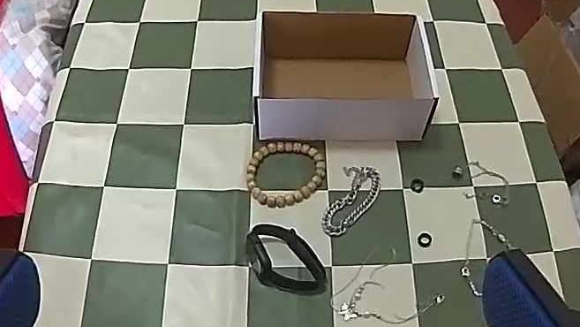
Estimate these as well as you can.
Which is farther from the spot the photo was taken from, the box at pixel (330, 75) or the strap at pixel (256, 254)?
the box
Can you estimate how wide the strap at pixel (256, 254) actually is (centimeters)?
~7.3 cm
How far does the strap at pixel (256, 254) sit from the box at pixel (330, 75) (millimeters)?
~234 mm
